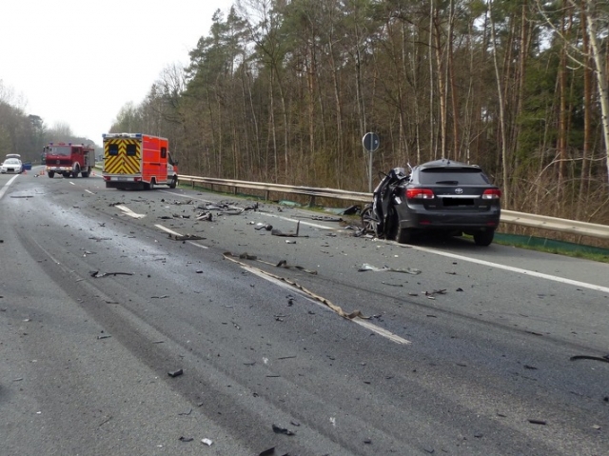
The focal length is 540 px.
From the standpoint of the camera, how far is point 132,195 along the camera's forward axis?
2442 centimetres

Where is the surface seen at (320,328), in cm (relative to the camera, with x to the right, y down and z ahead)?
(16, 102, 540)

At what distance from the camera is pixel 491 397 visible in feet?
12.6

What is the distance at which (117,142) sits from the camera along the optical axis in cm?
2722

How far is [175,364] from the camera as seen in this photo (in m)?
4.40

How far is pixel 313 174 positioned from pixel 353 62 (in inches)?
376

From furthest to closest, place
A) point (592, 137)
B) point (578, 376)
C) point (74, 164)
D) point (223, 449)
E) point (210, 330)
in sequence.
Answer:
1. point (74, 164)
2. point (592, 137)
3. point (210, 330)
4. point (578, 376)
5. point (223, 449)

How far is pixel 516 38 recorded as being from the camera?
2970 centimetres

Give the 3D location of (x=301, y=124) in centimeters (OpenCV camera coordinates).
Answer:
(-23, -728, 3762)

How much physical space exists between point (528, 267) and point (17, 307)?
7.40 meters

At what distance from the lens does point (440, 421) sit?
346 cm

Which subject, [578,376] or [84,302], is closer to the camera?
[578,376]

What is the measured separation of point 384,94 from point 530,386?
93.7ft

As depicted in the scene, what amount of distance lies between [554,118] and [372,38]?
10721mm

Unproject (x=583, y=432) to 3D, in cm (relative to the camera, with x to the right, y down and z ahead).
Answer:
(174, 127, 333)

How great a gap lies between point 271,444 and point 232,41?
152 feet

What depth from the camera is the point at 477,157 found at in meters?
34.7

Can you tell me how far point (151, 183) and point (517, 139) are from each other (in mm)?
19922

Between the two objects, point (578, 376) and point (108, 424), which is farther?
point (578, 376)

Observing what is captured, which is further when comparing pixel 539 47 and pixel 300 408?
pixel 539 47

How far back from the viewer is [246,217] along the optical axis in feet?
52.5

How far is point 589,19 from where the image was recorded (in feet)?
41.8

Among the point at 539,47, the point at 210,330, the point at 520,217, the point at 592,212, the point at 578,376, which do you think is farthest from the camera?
the point at 539,47
